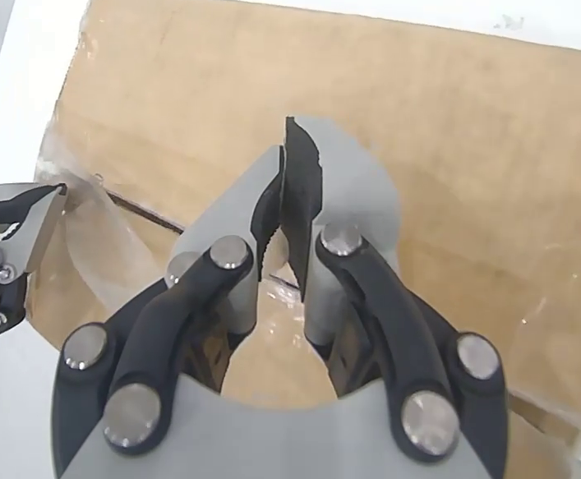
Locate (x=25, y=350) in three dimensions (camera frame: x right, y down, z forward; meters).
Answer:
(-1.007, 0.419, 1.579)

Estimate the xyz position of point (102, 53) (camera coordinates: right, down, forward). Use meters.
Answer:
(-0.114, -0.108, 0.218)

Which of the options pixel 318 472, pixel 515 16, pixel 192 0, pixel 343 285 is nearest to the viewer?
pixel 318 472

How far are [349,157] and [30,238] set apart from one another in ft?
0.616

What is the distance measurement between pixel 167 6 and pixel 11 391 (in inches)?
75.01

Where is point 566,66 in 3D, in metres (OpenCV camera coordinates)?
(0.097, -0.058, 0.126)

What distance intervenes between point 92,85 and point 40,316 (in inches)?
6.23

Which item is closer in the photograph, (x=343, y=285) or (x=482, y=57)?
(x=343, y=285)

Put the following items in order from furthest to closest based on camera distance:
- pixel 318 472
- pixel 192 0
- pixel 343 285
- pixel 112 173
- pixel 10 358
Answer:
pixel 10 358
pixel 112 173
pixel 192 0
pixel 343 285
pixel 318 472

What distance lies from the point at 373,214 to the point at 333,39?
0.100 meters

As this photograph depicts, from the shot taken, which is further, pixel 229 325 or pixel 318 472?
pixel 229 325

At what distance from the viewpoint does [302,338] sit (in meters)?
0.190

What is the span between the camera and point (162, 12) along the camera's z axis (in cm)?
19.7

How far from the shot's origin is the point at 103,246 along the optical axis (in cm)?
22.8

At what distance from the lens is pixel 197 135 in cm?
19.3

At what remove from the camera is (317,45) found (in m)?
0.162

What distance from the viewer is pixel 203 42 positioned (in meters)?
0.187

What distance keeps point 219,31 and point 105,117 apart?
3.38 inches

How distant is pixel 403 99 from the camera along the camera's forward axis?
0.493ft

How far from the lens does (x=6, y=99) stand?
0.539m

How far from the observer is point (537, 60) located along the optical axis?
5.07 inches

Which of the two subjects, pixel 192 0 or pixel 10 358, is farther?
pixel 10 358
